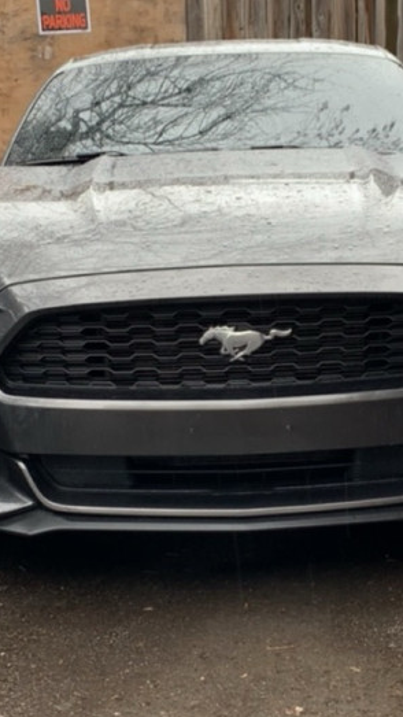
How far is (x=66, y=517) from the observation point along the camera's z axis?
115 inches

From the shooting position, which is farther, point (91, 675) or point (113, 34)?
point (113, 34)

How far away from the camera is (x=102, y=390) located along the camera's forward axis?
2.84 m

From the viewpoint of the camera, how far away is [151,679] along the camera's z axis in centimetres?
258

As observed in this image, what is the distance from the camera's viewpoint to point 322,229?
2.99 m

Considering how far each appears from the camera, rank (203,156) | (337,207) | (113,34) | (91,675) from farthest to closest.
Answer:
1. (113,34)
2. (203,156)
3. (337,207)
4. (91,675)

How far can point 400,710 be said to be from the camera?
2.41 meters

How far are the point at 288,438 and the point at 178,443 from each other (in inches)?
10.3

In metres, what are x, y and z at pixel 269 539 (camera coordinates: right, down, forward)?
(0.19, 0.52, 3.35)

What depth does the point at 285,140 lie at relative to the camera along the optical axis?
158 inches

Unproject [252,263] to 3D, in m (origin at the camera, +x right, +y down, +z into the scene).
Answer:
(0.12, -0.23, 2.85)

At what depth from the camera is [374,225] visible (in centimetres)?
300

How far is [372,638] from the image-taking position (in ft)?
8.96

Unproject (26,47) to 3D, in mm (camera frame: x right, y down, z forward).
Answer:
(-1263, -2247, 8619)

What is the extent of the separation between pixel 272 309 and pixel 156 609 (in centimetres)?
81

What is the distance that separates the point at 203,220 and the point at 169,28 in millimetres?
5914

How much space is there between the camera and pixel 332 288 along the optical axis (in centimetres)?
277

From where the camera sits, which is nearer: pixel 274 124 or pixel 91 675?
pixel 91 675

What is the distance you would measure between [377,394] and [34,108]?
91.1 inches

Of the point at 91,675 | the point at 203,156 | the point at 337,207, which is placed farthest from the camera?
the point at 203,156

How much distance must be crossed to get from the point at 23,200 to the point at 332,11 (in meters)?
5.75

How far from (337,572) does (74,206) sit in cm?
125
